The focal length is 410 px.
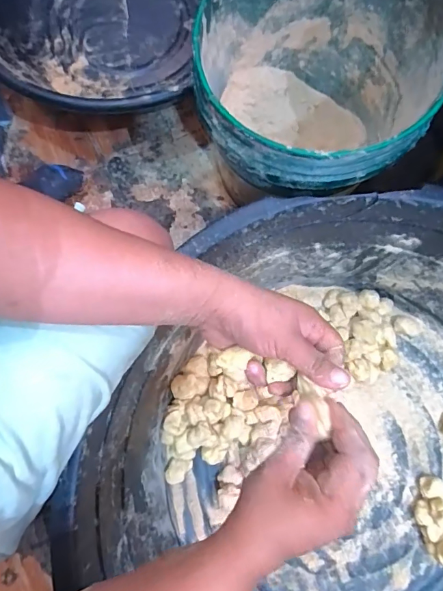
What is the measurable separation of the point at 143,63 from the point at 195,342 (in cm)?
55.3

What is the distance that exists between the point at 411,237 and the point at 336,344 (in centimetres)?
27.5

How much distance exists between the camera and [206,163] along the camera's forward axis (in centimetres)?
76.3

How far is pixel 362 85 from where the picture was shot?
2.102 feet

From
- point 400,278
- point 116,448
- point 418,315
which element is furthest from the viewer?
point 418,315

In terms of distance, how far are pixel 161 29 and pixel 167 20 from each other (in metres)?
0.021

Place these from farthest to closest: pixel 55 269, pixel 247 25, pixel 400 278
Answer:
pixel 400 278
pixel 247 25
pixel 55 269

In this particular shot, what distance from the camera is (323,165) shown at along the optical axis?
1.449 feet

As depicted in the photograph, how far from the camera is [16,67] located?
70.8cm

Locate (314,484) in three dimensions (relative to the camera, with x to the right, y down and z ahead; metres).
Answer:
(0.064, 0.130, 0.294)

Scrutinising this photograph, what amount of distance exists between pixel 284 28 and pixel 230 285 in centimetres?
48.7

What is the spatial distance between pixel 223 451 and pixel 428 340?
1.268 feet

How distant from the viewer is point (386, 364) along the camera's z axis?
68.2 cm

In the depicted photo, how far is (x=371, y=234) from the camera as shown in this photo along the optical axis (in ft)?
1.795

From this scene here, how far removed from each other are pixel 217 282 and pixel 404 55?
0.457m

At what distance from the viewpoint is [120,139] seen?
2.527ft

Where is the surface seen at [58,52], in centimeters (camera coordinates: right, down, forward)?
(-32.7, -48.8, 77.1)

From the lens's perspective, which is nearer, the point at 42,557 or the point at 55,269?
the point at 55,269

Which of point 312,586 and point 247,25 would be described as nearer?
point 247,25

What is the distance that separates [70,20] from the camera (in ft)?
2.572

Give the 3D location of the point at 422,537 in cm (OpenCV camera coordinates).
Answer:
(30.0, 36.0, 64.9)

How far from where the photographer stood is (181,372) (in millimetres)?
663
